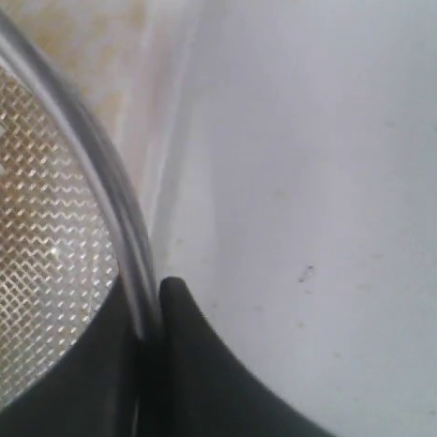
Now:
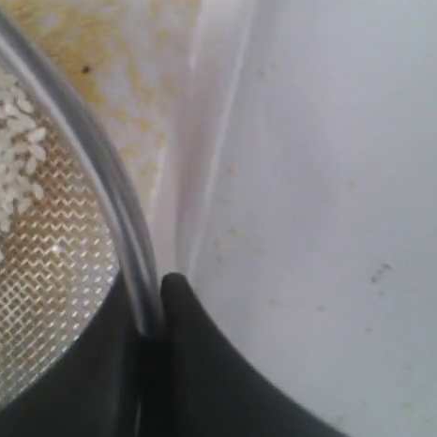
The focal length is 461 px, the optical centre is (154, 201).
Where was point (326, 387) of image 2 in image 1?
[282, 373]
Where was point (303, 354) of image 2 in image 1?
[261, 345]
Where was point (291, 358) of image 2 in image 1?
[251, 349]
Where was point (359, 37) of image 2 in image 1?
[311, 65]
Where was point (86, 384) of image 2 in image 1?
on the gripper
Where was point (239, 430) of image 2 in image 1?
on the gripper
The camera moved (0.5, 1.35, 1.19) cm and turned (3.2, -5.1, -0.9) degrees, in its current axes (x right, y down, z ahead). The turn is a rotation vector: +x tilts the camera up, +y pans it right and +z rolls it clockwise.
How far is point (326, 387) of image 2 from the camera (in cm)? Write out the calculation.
Match in image 1: (282, 373)
Lens distortion: small
Corrected for the turn = (282, 373) rotated by (-3.2, 5.1, 0.9) degrees = (328, 411)
Disparity in y = 411 - 387 = 24 px
Pixels from centre = 411 - 201 = 210 px
Depth = (focal length * move down - pixels from centre * move ahead) / disparity = (461 * 1.35 - 210 * 1.19) / 24 = (622.35 - 249.9) / 24 = 372.45 / 24 = 15.5 cm
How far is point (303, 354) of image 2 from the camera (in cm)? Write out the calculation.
Match in image 1: (261, 345)
Lens distortion: small
Corrected for the turn = (261, 345) rotated by (-3.2, 5.1, 0.9) degrees = (305, 380)
Disparity in y = 380 - 354 = 26 px
Pixels from centre = 380 - 201 = 179 px
Depth = (focal length * move down - pixels from centre * move ahead) / disparity = (461 * 1.35 - 179 * 1.19) / 26 = (622.35 - 213.01) / 26 = 409.34 / 26 = 15.7 cm
